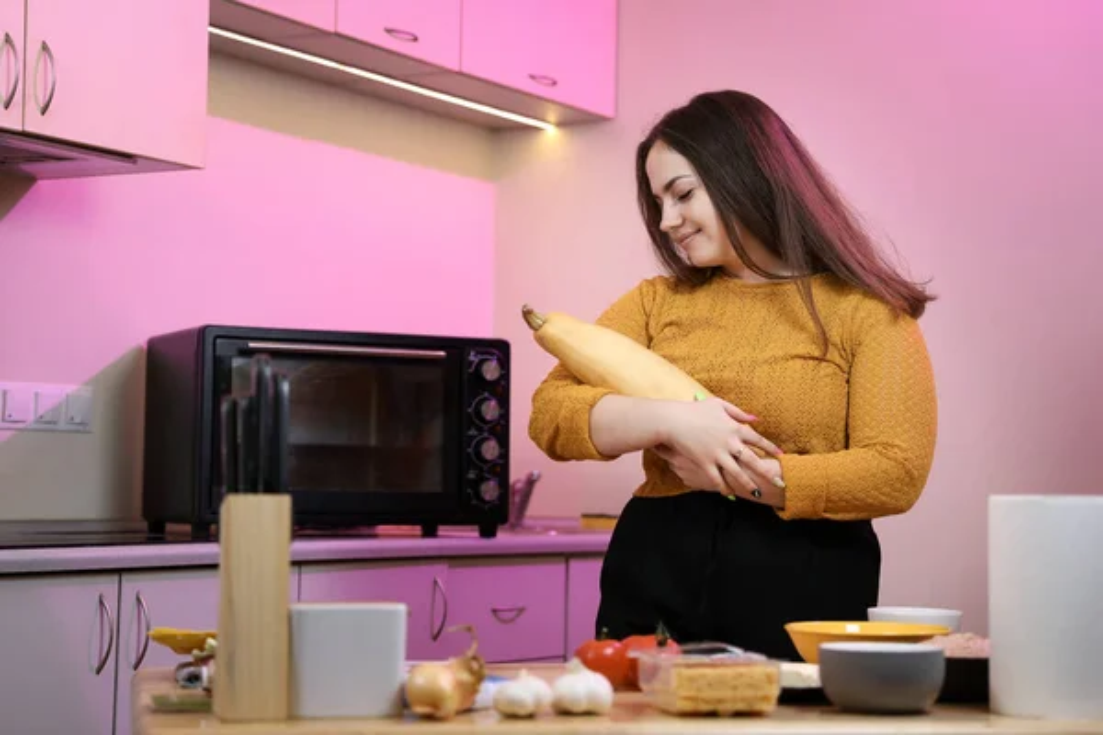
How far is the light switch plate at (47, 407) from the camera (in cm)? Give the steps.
Edge pixels: (45, 389), (45, 429)
Physical span: about 7.1 cm
Span in the image = 429 - 389 = 40 px
Focal length: about 1590 px
Depth = focal length * physical span / span in the image = 1590 * 7.1 / 40 = 282.2 cm
